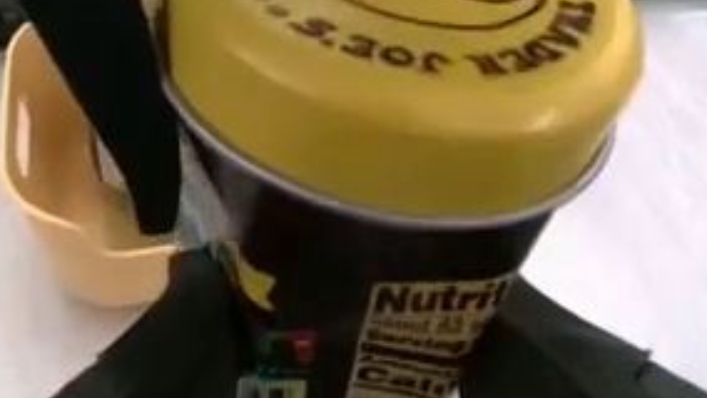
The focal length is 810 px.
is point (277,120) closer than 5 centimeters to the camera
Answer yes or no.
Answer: no
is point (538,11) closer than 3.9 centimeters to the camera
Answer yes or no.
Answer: no
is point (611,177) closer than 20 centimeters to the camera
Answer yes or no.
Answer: no
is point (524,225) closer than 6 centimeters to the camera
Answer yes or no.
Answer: no
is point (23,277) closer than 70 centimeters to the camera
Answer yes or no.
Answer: yes
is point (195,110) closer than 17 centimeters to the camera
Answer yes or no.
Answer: yes
